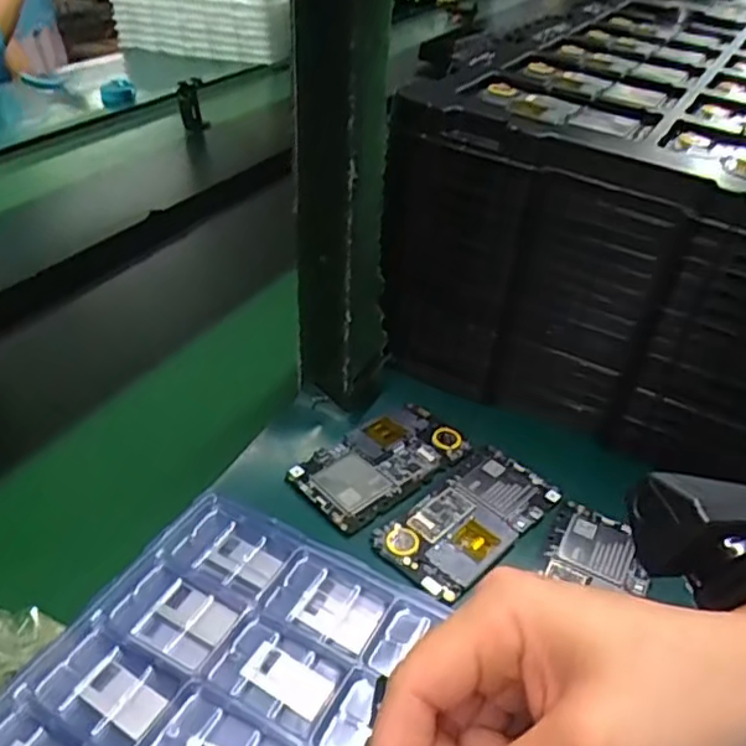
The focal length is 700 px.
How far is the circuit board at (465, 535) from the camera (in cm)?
45.6
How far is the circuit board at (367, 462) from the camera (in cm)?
48.7
